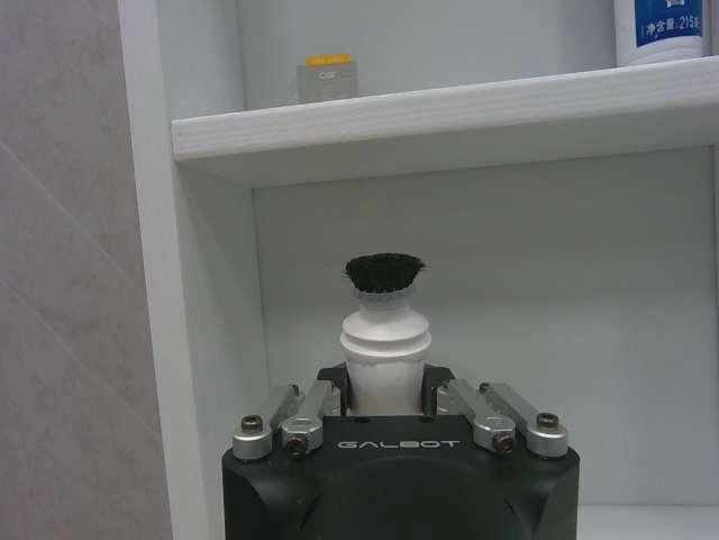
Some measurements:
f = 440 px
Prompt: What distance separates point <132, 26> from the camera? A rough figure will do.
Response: 18 cm.

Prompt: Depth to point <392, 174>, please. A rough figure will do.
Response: 27 cm.

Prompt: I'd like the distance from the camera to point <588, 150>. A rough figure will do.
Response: 24 cm.

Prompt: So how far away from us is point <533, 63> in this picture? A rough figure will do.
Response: 26 cm.

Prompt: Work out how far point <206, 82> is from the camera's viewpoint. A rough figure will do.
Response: 23 cm.

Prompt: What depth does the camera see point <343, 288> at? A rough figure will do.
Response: 28 cm.

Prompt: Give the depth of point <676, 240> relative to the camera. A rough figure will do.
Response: 25 cm.

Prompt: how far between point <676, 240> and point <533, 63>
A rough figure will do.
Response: 13 cm.

